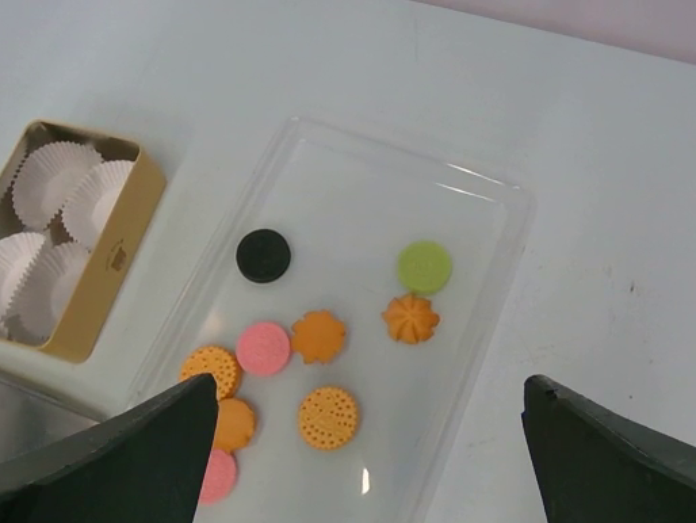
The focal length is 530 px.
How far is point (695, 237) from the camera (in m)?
0.435
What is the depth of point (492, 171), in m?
0.466
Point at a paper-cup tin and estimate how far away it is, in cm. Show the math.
Location: (54, 170)
Opposite edges: (18, 214), (77, 144)
Size in the image = √((77 − 18)² + (214 − 144)²) = 92 px
Physical size ≈ 8.1 cm
Depth = focal length × physical size ÷ size in the image = 530 × 8.1 ÷ 92 = 46.7 cm
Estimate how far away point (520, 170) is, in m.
0.465
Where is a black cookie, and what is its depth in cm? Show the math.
Location: (264, 251)
Opposite edges: (236, 256), (290, 256)
Size in the image = 290 − 236 = 54 px
Physical size ≈ 4.6 cm
Depth = focal length × physical size ÷ size in the image = 530 × 4.6 ÷ 54 = 45.1 cm
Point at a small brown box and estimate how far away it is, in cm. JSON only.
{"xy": [75, 335], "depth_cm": 41.5}
